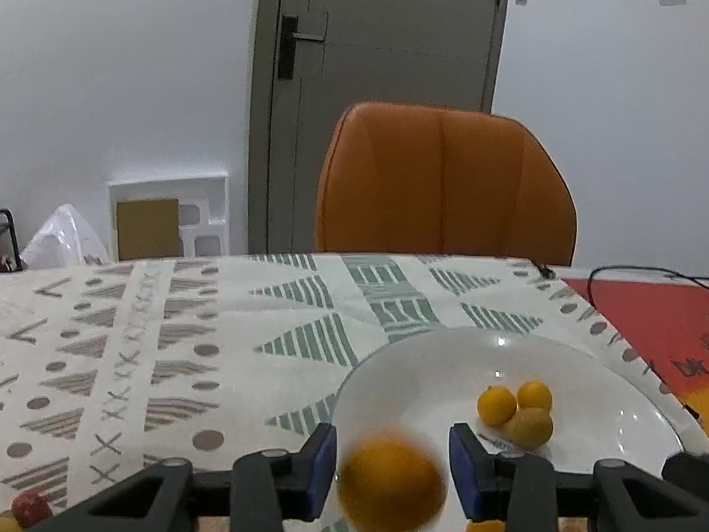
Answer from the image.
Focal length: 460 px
Prompt: Tell me how wide the yellow fruit at (497,404) is. (in mm) Tell me briefly.
Response: My estimate is 25 mm.

Prompt: Pick the farther one: the yellow fruit at (497,404) or the orange at (391,484). Tell me briefly.
Response: It would be the yellow fruit.

Prompt: Give an estimate of the distance between the white plate at (422,385) and the orange at (391,484). (in mm) Tell me briefly.
Response: I get 164 mm.

